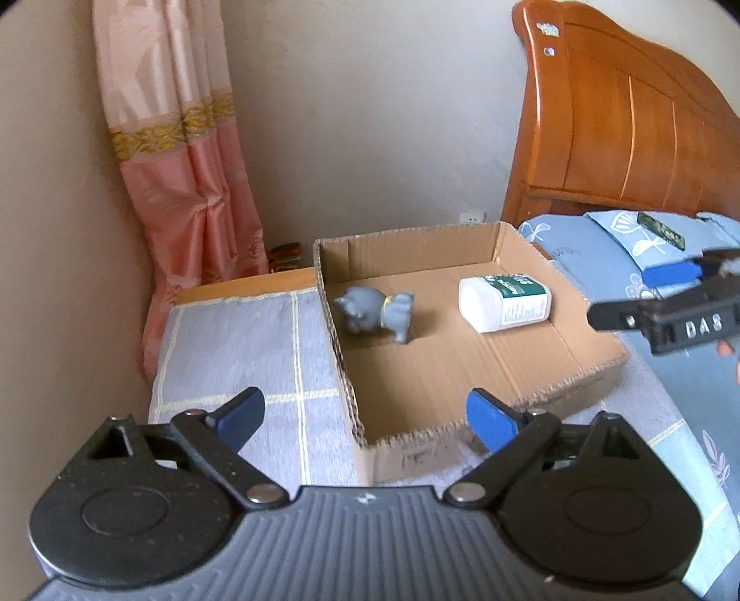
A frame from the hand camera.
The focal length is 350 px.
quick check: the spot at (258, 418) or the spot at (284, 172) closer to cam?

the spot at (258, 418)

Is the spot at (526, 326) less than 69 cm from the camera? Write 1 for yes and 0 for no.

1

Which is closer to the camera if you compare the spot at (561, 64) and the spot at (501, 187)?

the spot at (561, 64)

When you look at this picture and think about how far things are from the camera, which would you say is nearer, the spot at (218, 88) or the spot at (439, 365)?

the spot at (439, 365)

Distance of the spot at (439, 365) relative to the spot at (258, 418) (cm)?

21.7 cm

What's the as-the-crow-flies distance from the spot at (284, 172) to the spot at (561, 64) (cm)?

78.6 cm

